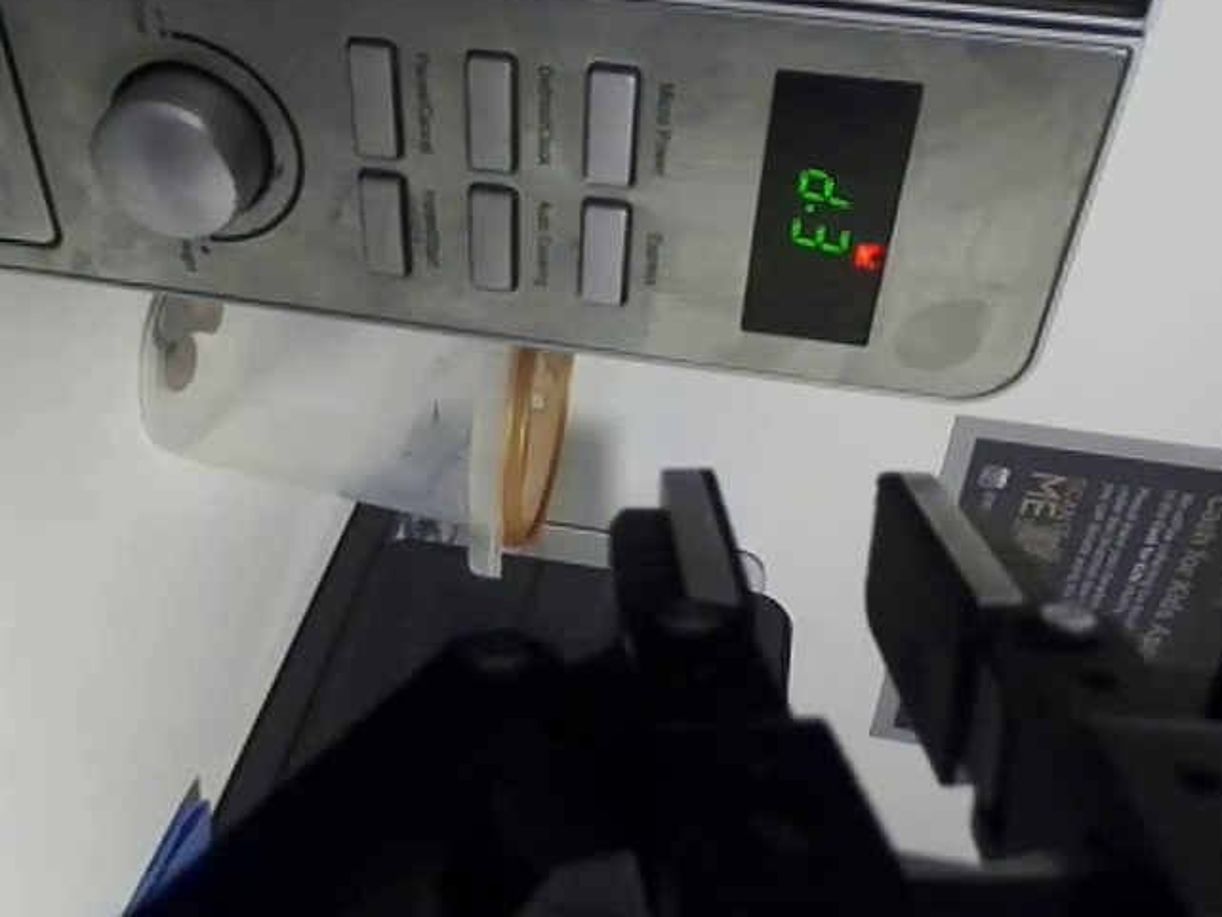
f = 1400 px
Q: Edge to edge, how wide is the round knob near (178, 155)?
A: I'd put it at 30 millimetres.
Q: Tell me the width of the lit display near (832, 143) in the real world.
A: About 24 millimetres, judging by the image.
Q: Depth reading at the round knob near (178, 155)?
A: 251 millimetres from the camera.
